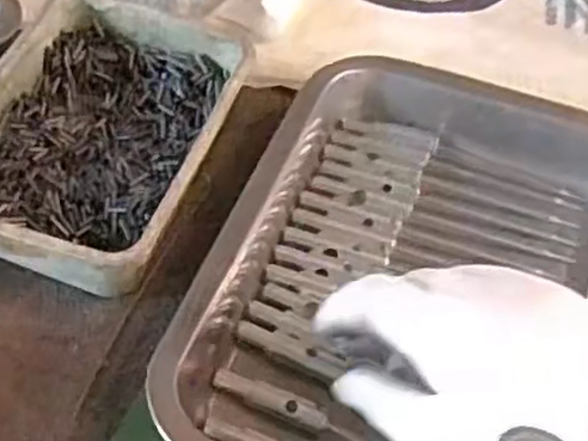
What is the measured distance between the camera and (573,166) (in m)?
0.45

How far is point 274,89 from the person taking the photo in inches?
18.75

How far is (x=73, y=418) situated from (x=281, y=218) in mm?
146

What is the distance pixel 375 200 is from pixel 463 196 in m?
0.05

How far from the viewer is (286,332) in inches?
14.44

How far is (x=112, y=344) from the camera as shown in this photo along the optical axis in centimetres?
36.3

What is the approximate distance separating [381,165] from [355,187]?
2.1 centimetres

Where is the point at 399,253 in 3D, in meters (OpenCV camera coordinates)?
(0.050, 0.017, 0.405)

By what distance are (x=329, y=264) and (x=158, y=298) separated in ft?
0.28

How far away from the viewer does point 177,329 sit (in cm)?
33.1

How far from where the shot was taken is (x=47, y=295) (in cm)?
37.3

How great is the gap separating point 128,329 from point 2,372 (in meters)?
0.06

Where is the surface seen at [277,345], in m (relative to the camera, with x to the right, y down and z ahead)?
(-0.008, 0.057, 0.362)

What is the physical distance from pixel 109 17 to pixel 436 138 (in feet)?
0.64

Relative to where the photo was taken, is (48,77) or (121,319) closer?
(121,319)

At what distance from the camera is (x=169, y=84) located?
0.45m

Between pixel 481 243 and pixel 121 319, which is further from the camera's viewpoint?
pixel 481 243

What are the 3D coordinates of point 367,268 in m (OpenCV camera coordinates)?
(0.034, 0.024, 0.398)

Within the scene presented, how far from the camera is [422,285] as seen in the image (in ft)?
1.01

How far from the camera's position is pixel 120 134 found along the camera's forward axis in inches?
17.08
